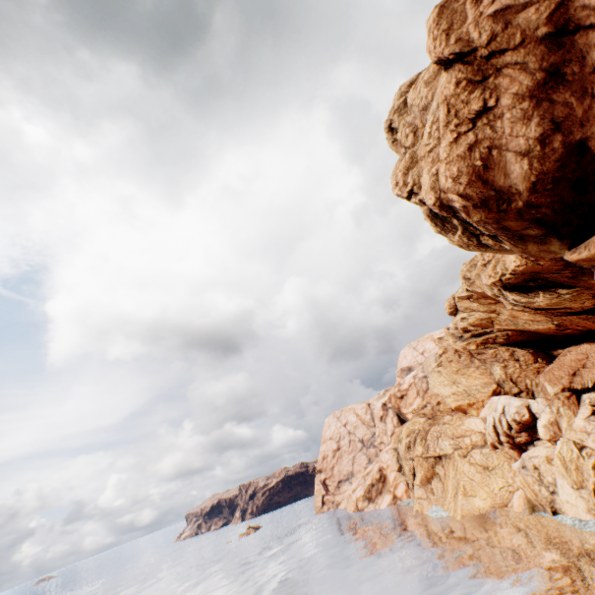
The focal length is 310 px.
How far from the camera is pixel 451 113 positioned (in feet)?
51.7

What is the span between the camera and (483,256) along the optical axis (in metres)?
40.5

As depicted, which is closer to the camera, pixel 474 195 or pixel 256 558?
pixel 474 195

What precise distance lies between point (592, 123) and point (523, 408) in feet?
158

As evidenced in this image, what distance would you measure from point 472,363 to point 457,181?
178 feet

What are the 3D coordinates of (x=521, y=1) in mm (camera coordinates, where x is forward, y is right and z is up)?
(12672, 8844, 11659)

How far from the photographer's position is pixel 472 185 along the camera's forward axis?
15500mm

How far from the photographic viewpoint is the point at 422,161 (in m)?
19.7

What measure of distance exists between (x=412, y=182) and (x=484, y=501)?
170 ft

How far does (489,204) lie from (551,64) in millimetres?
5454

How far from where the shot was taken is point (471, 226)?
68.5 ft

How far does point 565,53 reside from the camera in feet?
40.2

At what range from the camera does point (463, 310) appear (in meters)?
54.9

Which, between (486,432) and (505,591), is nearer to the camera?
(505,591)

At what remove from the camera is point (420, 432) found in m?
67.6

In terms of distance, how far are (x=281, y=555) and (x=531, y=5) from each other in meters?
84.0

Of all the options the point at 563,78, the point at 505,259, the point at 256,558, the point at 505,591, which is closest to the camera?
the point at 563,78

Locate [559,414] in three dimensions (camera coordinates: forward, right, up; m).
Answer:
(39.22, 32.52, -14.57)

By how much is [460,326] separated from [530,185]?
4734cm

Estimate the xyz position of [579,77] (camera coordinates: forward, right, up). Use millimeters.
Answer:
(12126, 10669, 8314)

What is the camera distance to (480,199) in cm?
1542

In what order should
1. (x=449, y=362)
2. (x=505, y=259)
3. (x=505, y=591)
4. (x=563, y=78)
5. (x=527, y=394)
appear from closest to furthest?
1. (x=563, y=78)
2. (x=505, y=591)
3. (x=505, y=259)
4. (x=527, y=394)
5. (x=449, y=362)
